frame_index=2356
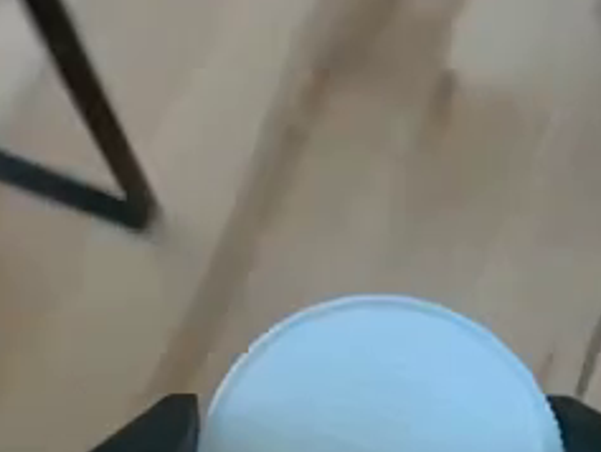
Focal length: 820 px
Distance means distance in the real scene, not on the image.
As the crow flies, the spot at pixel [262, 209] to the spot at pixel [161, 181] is 0.038 m.
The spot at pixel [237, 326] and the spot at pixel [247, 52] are 0.108 m apart.
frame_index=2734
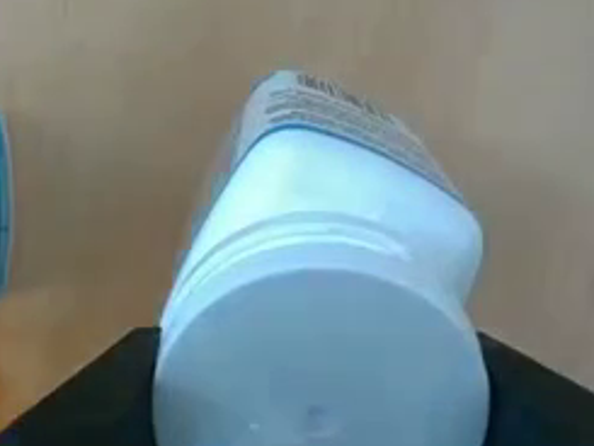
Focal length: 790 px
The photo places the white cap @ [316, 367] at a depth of 0.085 m.
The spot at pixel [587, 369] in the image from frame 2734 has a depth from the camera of 0.336 m.
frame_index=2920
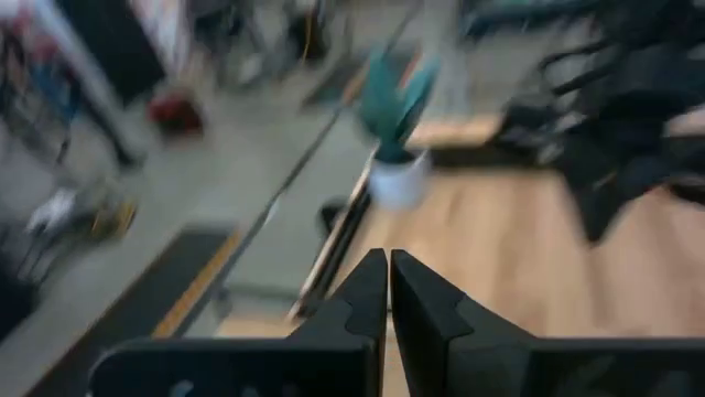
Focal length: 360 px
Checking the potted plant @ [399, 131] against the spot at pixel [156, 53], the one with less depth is the potted plant @ [399, 131].
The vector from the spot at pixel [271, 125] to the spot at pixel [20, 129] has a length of 1.812 m.
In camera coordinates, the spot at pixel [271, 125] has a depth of 3.171 m.
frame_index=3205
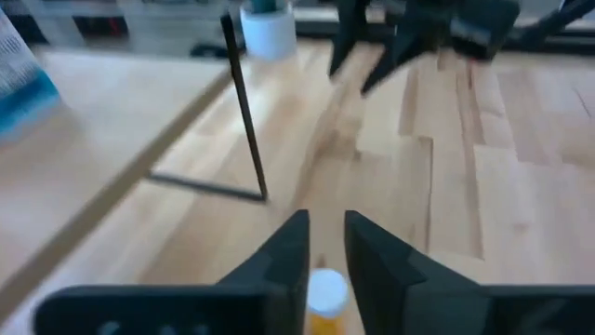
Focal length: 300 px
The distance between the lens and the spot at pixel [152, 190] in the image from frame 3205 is 0.331 m.
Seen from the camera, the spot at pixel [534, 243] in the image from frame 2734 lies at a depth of 0.185 m.
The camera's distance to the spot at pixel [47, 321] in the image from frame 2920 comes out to 1.905 m.
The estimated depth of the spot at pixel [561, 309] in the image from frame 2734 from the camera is 0.187 m.
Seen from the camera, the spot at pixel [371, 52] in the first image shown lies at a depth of 0.314 m.
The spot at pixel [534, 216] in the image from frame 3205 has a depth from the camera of 0.270 m.
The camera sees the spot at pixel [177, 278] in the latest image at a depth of 0.252 m.
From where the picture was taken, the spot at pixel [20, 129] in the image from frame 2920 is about 2.589 m away.
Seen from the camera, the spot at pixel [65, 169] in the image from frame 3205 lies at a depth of 0.139 m.
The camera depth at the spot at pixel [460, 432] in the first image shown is 0.093 m.
